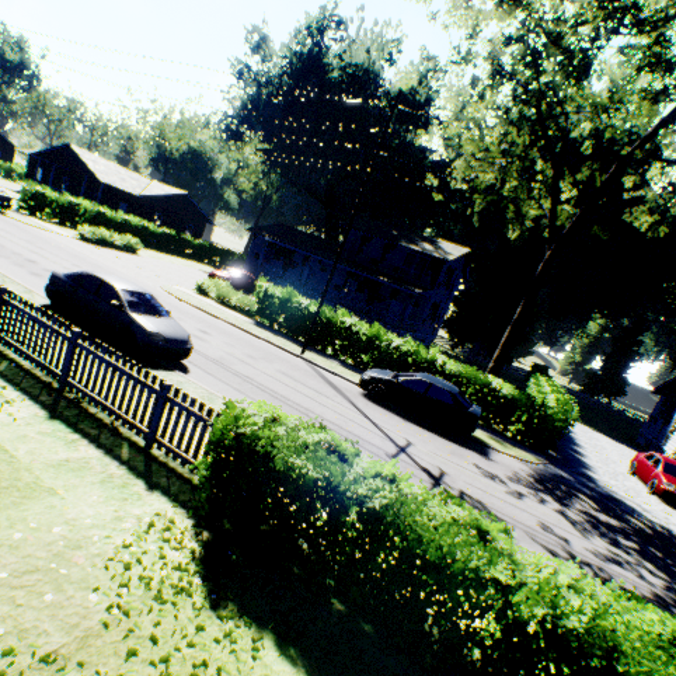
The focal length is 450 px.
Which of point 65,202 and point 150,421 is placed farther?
point 65,202

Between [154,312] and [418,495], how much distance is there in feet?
33.0

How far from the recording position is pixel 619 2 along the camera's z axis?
16578 mm

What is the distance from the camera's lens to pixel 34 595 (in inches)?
166

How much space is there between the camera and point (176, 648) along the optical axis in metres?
4.22

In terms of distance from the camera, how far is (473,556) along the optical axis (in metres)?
5.13

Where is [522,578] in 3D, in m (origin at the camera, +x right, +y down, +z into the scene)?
(2.08, 2.74, 4.98)

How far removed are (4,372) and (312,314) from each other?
54.8 feet

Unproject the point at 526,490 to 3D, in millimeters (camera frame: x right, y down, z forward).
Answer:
(5839, 4789, 13918)

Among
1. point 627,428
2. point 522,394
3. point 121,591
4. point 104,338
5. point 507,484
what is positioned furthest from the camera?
point 627,428

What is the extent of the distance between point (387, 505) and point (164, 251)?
47.9m

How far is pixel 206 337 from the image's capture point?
17.7m

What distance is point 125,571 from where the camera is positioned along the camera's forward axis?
16.1 ft

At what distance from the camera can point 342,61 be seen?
55.3m

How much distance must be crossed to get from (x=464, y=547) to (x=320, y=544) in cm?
177

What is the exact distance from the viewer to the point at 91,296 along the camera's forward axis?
12.6 m

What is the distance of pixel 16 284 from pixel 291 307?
42.8 feet

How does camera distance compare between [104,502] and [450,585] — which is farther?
[104,502]

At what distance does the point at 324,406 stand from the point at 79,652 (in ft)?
35.9

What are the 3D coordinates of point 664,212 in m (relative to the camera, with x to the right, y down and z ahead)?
(33.50, -12.67, 49.09)

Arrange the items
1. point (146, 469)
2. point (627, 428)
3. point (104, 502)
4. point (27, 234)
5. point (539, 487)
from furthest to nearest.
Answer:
point (627, 428), point (27, 234), point (539, 487), point (146, 469), point (104, 502)

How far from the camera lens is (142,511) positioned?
20.0 feet

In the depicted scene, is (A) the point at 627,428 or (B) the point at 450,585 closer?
(B) the point at 450,585
